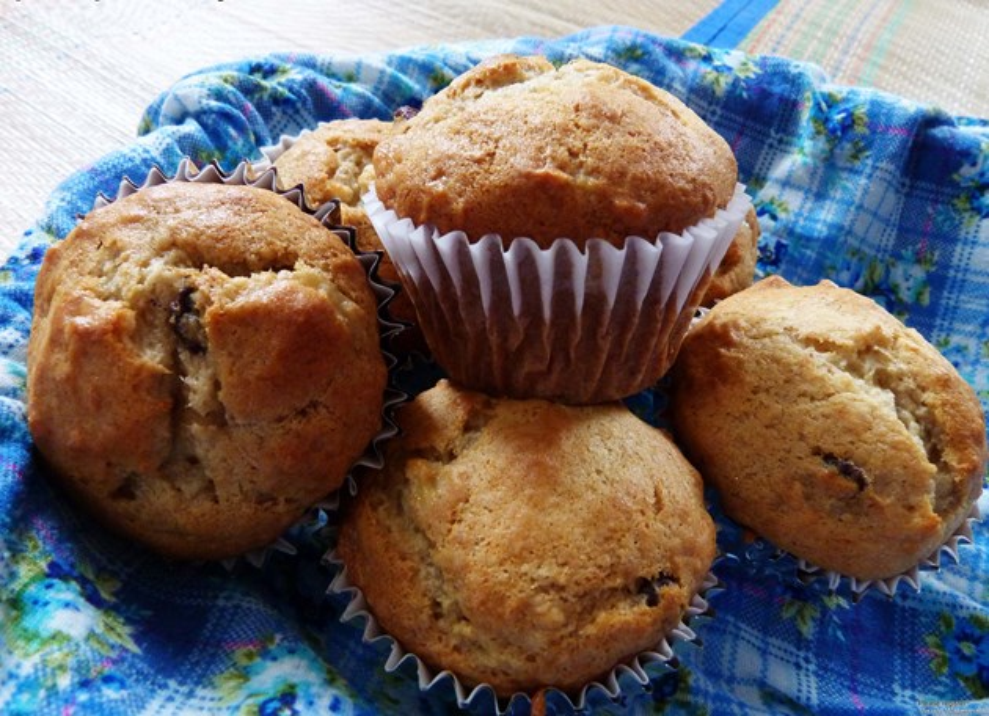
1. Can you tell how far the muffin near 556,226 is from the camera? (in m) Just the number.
0.244
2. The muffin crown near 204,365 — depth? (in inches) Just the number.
9.6
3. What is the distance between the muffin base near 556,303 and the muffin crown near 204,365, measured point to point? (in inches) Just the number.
2.7
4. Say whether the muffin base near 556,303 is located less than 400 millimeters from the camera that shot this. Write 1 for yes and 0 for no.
1
